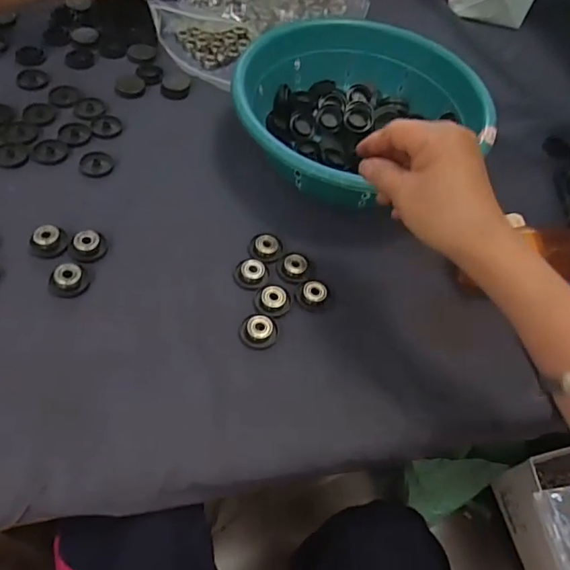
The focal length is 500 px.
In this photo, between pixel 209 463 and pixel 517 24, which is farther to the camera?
pixel 517 24

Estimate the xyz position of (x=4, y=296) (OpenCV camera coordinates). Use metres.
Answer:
(-0.236, 0.010, 0.419)

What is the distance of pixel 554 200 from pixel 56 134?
0.556m

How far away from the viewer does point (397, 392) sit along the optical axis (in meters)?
0.415

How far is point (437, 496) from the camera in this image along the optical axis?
742 mm

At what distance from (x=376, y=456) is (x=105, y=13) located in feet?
2.141

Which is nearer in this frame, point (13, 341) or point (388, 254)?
point (13, 341)

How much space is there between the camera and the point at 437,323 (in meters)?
0.415

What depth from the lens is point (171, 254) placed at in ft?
1.514

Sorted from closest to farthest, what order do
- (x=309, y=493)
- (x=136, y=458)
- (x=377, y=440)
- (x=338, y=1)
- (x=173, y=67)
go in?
(x=136, y=458)
(x=377, y=440)
(x=173, y=67)
(x=338, y=1)
(x=309, y=493)

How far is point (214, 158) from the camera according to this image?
540 millimetres

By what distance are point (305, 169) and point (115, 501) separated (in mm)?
302

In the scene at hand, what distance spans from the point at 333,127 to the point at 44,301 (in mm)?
362

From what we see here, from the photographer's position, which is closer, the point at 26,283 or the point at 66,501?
the point at 66,501

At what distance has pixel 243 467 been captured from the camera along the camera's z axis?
1.191 feet

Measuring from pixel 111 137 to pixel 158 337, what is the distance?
0.258 m

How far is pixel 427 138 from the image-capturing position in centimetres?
31.3

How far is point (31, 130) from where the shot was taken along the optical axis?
1.762ft

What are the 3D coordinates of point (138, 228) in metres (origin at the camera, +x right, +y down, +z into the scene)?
(-0.139, -0.054, 0.474)

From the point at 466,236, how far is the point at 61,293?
12.89 inches

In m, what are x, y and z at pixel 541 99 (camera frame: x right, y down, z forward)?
(0.342, -0.247, 0.665)

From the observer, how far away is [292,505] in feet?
2.632

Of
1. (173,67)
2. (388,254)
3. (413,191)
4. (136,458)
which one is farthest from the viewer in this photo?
(173,67)
